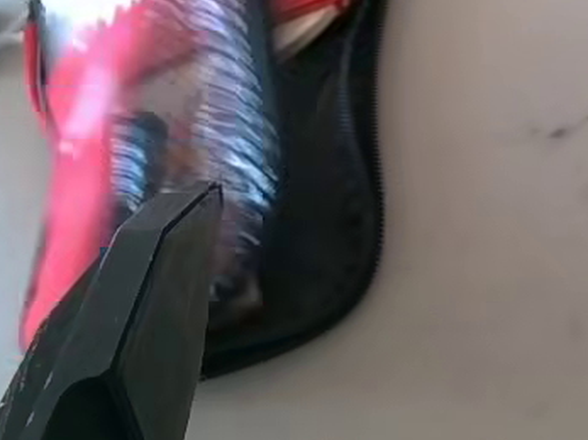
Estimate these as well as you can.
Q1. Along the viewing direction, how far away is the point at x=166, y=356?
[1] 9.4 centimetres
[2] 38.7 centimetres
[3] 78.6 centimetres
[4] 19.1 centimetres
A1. [1] 9.4 centimetres

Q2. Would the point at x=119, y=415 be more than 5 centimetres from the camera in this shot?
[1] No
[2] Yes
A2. [2] Yes

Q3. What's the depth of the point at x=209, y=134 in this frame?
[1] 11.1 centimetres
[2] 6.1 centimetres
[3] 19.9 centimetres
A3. [3] 19.9 centimetres

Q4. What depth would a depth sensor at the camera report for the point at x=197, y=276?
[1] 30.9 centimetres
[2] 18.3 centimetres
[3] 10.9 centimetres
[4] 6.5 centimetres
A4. [3] 10.9 centimetres

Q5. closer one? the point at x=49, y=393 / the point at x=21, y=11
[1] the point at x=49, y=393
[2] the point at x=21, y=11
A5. [1] the point at x=49, y=393

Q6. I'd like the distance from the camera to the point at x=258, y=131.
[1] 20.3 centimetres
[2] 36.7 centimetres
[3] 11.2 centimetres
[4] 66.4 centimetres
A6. [1] 20.3 centimetres

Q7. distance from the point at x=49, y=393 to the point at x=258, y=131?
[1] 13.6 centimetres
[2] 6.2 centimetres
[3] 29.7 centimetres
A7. [1] 13.6 centimetres

